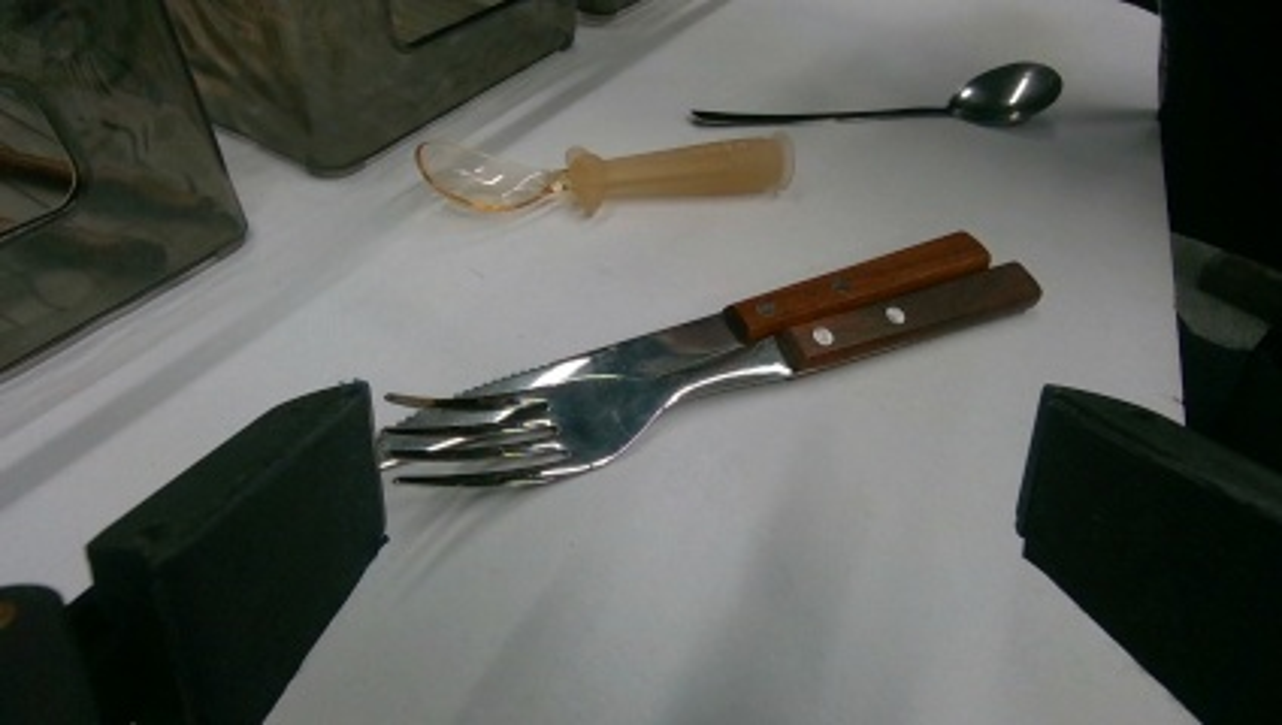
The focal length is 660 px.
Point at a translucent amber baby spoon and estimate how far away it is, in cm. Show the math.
Position in the image: (479, 179)
Opposite edges: (428, 180), (790, 170)
Apparent span = √((790 − 428)² + (180 − 170)²) = 362 px
Actual span ≈ 12.7 cm
Distance = focal length × actual span / apparent span = 660 × 12.7 / 362 = 23.2 cm
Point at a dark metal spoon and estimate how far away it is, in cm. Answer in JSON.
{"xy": [1008, 95], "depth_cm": 29.7}
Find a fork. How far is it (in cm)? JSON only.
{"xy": [545, 433], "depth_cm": 15.8}
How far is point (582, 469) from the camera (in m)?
0.155
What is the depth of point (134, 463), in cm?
14.2
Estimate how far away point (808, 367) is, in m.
0.178
